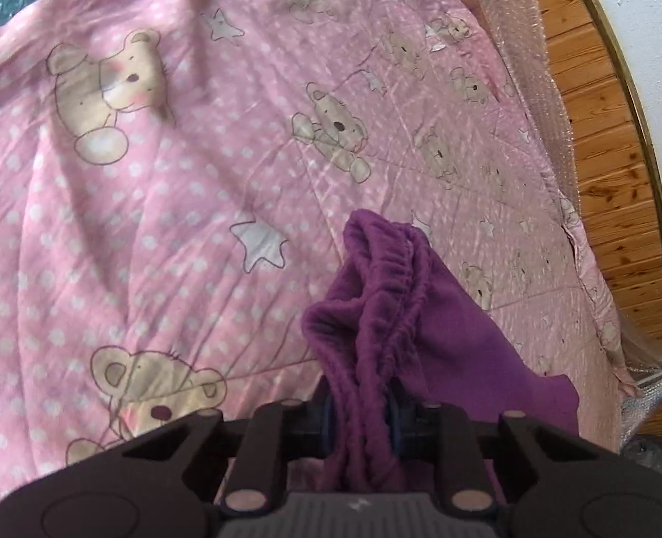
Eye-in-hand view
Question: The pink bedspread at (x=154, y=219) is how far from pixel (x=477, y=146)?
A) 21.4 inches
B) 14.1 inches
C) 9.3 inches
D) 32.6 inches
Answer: B

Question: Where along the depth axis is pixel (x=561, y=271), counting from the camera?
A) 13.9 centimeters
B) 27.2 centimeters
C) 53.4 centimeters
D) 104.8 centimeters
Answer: C

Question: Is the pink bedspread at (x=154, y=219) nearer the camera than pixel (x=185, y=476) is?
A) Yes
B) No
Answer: B

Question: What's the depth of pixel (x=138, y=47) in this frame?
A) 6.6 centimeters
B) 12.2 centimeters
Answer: B

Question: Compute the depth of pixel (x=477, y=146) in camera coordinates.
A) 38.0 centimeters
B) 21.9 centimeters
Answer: A

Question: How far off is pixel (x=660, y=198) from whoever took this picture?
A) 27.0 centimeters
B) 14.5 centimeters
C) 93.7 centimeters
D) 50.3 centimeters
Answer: D

